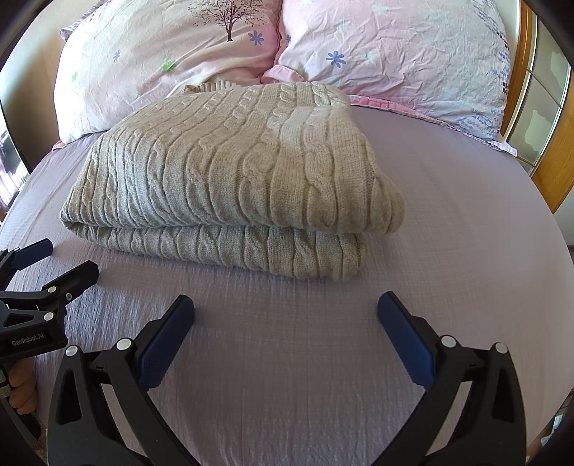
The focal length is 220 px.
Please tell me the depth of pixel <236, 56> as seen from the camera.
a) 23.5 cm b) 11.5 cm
a

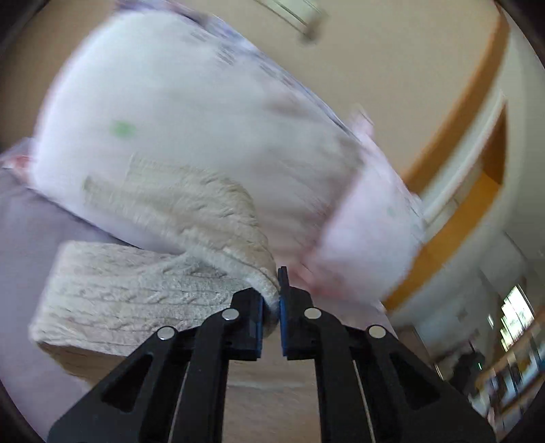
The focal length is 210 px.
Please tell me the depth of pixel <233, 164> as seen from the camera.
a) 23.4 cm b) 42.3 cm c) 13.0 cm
a

